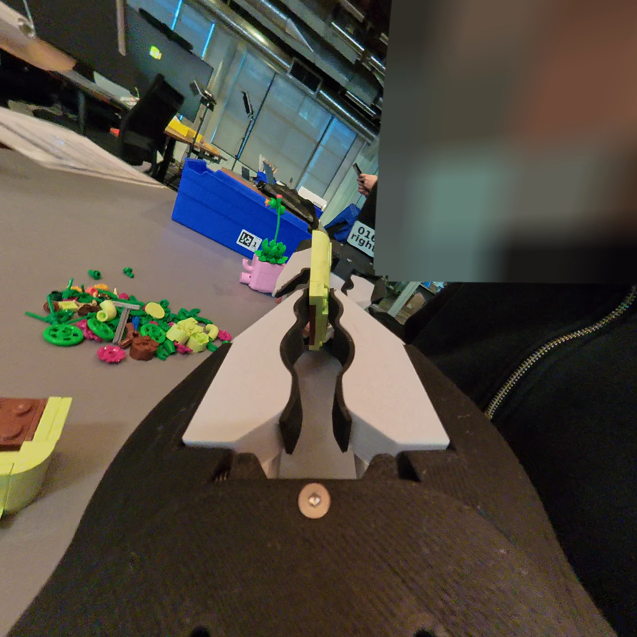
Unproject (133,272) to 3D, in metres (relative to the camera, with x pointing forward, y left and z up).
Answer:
(0.274, 0.190, 0.047)

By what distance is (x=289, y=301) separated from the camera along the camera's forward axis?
120mm

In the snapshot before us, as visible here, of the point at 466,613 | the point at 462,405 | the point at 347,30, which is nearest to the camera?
the point at 466,613

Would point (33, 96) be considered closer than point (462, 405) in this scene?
No

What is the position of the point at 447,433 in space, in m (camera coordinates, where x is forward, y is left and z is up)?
(0.066, -0.032, -0.028)

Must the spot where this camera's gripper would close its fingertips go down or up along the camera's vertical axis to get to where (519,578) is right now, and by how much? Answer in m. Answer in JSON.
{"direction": "down", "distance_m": 0.055}

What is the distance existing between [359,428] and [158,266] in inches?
12.82

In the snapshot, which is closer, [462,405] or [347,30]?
[462,405]

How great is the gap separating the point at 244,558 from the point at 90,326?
194 millimetres

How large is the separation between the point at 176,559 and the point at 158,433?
0.03 m

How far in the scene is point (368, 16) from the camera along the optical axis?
3.20 meters

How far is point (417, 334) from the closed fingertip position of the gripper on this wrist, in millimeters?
242

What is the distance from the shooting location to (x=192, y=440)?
0.06 metres

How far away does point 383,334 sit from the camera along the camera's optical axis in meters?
0.10

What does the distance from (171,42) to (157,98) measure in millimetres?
4185

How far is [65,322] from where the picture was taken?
0.583 ft

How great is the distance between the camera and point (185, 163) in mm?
430

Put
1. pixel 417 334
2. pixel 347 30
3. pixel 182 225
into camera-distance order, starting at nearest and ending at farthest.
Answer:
pixel 417 334 → pixel 182 225 → pixel 347 30

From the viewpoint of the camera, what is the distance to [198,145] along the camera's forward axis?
3543mm

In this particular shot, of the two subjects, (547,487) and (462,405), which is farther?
(547,487)

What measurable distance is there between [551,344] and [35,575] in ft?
0.96

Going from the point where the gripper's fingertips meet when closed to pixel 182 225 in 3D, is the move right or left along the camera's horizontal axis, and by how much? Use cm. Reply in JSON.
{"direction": "left", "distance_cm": 24.3}

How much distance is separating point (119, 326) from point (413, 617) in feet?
0.73

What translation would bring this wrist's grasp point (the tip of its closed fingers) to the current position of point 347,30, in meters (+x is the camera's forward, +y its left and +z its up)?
(3.306, -0.371, 3.710)

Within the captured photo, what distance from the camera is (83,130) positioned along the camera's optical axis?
162.8 centimetres

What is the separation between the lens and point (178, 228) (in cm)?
45.6

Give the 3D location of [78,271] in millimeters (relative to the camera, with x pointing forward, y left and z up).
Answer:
(230, 206, 40)
